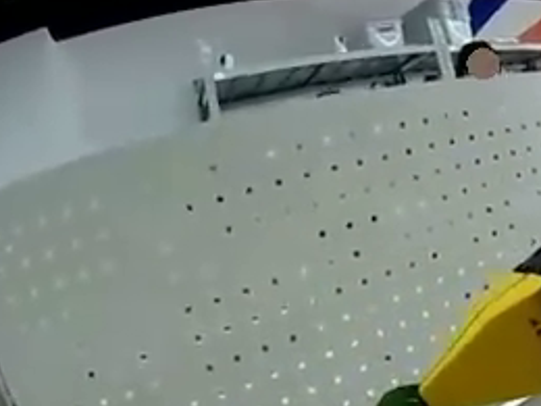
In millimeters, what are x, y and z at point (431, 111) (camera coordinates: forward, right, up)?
(404, 154, 91)

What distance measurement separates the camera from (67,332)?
0.34 m

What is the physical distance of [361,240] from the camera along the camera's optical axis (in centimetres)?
38.3

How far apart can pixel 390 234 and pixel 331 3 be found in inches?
125.95

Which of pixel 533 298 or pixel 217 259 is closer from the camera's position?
pixel 533 298

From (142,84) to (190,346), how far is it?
275.9 centimetres

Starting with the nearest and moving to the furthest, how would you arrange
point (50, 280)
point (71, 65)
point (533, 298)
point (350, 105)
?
point (533, 298) < point (50, 280) < point (350, 105) < point (71, 65)

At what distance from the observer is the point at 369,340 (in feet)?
1.24

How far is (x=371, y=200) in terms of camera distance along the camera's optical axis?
38.7 centimetres

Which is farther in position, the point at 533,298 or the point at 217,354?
the point at 217,354

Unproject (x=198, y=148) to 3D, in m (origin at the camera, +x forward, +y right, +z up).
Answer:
(0.363, -0.061, 0.044)

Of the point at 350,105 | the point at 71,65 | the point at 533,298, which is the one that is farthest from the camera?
the point at 71,65

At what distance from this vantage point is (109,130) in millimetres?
2755

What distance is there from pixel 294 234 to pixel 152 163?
134mm

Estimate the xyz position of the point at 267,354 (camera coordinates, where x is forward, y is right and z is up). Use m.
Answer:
(0.362, -0.008, -0.127)

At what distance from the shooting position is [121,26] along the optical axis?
2816 mm

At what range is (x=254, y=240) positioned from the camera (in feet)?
1.20

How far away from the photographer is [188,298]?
0.35 metres

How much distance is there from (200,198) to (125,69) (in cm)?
276.9

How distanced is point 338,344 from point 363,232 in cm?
10.3

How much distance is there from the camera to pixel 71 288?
1.109ft

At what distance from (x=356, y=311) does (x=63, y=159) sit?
2727mm
